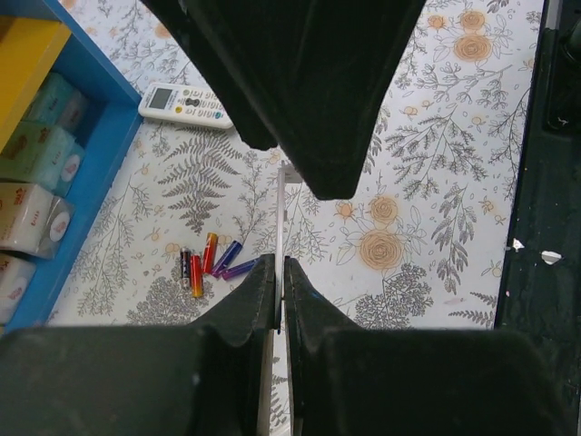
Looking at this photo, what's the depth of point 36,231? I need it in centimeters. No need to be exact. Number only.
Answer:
37
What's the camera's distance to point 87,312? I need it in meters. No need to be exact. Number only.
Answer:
0.38
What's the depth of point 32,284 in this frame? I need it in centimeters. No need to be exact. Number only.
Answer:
40
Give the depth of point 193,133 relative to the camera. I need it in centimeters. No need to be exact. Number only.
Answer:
44
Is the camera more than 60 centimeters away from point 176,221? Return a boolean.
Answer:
false
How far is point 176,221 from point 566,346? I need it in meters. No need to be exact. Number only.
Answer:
0.38
